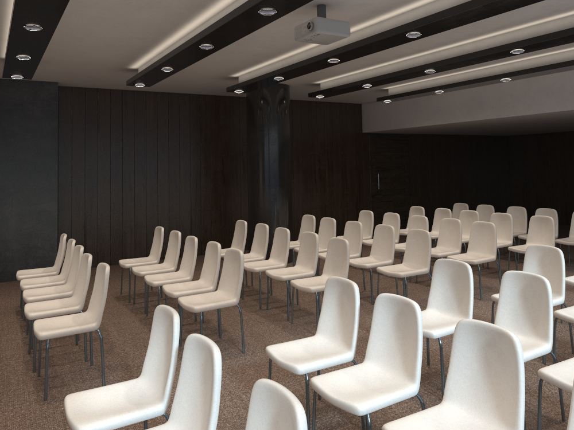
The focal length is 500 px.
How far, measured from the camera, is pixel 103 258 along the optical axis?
9058 millimetres

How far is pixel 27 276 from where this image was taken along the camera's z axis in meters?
6.03

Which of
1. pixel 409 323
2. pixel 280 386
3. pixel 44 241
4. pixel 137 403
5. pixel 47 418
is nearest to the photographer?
pixel 280 386

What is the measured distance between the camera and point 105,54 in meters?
6.13

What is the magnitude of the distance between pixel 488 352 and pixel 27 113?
7.70 metres

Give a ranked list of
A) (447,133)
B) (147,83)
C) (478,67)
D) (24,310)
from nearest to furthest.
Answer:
(24,310), (147,83), (478,67), (447,133)

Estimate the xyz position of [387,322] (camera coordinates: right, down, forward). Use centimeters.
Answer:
(61, 64, 318)

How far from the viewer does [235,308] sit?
6240mm

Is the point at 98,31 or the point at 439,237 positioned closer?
the point at 98,31

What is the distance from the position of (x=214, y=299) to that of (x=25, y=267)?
4.69 meters

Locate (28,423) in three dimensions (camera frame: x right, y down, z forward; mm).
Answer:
(-1728, 1375, 3604)

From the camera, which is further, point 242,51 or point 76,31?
point 242,51

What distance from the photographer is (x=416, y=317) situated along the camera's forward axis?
294 cm

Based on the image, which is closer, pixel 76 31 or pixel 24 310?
pixel 24 310

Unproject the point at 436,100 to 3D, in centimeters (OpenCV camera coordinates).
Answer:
(299, -228, 982)

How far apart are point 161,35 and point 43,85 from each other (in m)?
3.69

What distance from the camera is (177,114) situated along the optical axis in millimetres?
9508

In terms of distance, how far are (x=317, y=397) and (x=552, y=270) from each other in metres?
2.49

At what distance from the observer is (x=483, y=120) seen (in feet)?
30.1

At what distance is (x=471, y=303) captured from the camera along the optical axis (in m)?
4.00

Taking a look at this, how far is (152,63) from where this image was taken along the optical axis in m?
6.01

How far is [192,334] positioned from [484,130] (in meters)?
11.1

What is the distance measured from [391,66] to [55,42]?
448 cm
